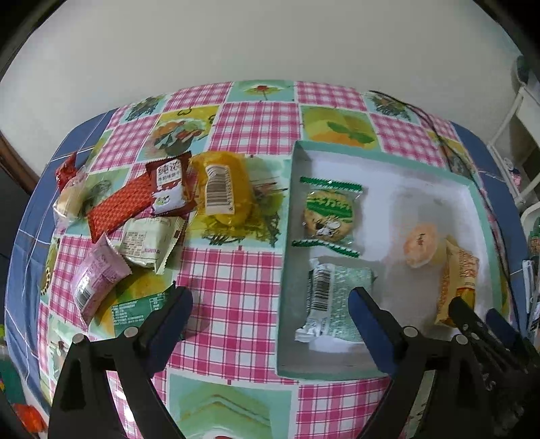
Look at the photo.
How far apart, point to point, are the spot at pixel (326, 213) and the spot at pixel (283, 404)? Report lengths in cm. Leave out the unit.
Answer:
17.7
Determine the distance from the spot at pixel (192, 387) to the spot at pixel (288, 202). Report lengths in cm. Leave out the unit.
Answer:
19.1
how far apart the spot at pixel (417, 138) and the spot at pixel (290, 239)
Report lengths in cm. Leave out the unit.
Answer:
29.2
